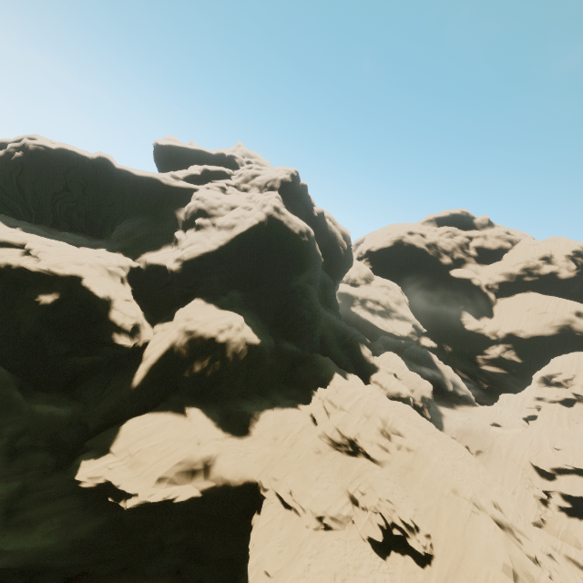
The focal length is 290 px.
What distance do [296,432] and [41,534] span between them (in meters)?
17.8

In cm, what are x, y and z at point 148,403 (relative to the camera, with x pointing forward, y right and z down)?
(2552, -1256, 977)

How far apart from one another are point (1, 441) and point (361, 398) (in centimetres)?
2870

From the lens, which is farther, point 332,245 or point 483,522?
point 332,245

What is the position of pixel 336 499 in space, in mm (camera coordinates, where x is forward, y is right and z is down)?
(20266, 3135, 14471)

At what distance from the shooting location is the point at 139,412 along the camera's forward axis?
24.8 meters

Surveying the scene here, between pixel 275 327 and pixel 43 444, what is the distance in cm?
2532

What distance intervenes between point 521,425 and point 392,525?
6085cm

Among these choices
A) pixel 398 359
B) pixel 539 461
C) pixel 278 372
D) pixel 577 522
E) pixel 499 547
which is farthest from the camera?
pixel 398 359

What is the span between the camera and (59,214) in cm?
4062

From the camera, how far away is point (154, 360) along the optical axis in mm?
26453

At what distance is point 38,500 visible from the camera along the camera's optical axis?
18750 mm

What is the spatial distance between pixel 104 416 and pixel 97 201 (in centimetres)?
3308

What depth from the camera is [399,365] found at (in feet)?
238

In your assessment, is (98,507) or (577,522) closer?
(98,507)

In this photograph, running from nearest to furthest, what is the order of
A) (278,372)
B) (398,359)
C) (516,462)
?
(278,372), (516,462), (398,359)

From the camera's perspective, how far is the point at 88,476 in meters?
18.8

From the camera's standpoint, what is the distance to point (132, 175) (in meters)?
42.8

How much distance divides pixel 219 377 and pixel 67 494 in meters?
12.7

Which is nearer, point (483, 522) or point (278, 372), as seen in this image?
point (483, 522)

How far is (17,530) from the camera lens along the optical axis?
17.2m

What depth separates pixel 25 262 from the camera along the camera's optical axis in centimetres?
2456

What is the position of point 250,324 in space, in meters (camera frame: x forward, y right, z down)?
(33.25, -4.62, 3.79)
